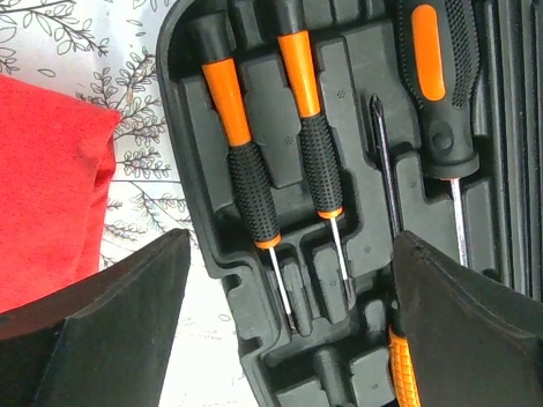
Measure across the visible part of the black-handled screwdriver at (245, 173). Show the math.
Real size ≈ 1.4 cm
Edge pixels: (231, 177), (265, 168)
Size in pixels = √((265 − 231)² + (177 − 168)²) = 35 px
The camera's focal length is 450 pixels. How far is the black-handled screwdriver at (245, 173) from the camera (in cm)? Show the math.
Depth = focal length × real size / size in pixels = 450 × 1.4 / 35 = 18.0 cm
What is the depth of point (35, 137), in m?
0.148
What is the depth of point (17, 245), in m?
0.151
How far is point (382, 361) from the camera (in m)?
0.228
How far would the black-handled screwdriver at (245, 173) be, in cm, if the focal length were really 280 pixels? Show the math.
Depth = focal length × real size / size in pixels = 280 × 1.4 / 35 = 11.2 cm
